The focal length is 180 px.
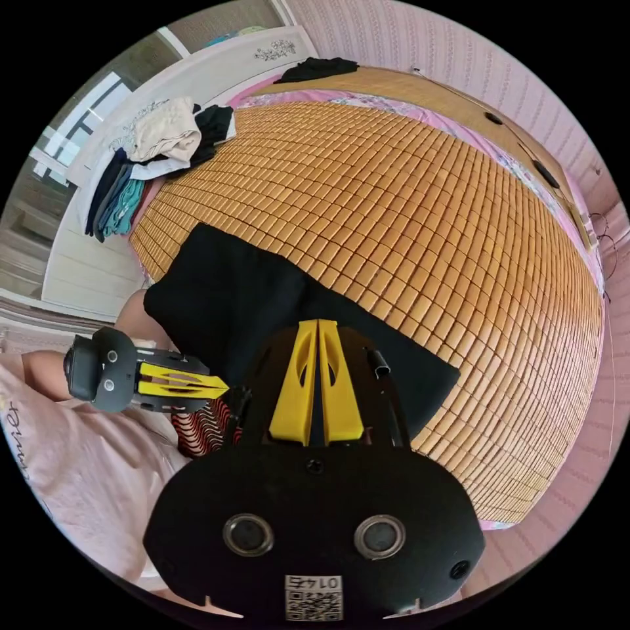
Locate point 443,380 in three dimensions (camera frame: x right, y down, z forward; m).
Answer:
(0.208, 0.095, 0.255)

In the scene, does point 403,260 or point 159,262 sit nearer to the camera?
point 403,260

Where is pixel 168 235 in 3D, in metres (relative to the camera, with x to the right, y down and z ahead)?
(-0.460, -0.270, 0.428)

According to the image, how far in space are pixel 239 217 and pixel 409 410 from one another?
52.5 cm

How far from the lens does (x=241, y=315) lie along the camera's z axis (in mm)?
327

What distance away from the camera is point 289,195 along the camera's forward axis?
0.361 metres

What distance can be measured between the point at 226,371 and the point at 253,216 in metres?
0.339

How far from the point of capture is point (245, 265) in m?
0.343

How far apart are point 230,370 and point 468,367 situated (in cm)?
42.9

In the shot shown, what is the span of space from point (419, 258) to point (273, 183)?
14.96 inches

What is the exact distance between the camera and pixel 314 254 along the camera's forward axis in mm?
328

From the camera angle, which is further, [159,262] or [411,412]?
[159,262]

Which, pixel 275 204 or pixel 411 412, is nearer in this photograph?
pixel 411 412

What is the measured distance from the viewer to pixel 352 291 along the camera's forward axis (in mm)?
306

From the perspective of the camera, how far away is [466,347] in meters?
0.258

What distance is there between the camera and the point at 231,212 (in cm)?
38.4

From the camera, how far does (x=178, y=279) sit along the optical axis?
0.376 meters

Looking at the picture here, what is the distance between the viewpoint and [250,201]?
37.9cm

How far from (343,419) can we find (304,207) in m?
0.401

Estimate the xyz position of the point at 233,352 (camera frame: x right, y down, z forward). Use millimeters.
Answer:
(-155, 54, 320)

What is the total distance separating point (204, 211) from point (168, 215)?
0.212m
